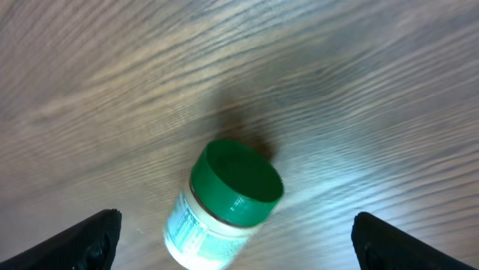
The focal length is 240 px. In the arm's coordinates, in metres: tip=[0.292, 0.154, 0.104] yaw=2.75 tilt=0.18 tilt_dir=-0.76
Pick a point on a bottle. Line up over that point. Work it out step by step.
Bottle: pixel (230, 196)
Where the gripper would land: (261, 128)
Error right in the picture ≈ -0.012 m
Error up in the picture ≈ -0.018 m
Picture right, in the arm's axes = (cos(yaw), sin(yaw)) = (cos(2.75), sin(2.75)) = (-0.924, 0.382)
Picture up, in the arm's axes = (-sin(yaw), cos(yaw)) = (-0.382, -0.924)
Move = error right × picture right + error up × picture up = -0.012 × (-0.924, 0.382) + (-0.018) × (-0.382, -0.924) = (0.018, 0.012) m
Goal = tip + move = (0.292, 0.154) + (0.018, 0.012) = (0.310, 0.166) m
Distance to move = √(0.018² + 0.012²) = 0.022 m
Lined up already (within 0.02 m)? 0.022 ≥ 0.02, so no
